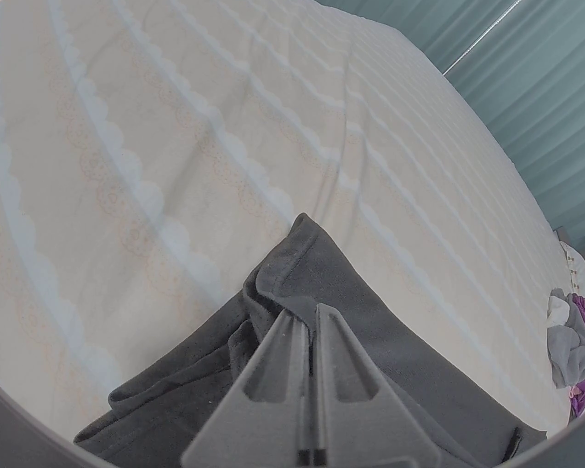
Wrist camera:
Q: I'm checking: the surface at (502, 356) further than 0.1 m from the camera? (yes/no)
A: Yes.
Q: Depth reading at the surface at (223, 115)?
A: 0.184 m.
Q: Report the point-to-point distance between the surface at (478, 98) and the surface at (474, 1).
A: 0.570 m.
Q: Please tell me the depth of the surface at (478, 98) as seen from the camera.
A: 0.968 m.
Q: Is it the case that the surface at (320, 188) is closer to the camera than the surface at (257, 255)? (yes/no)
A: No.
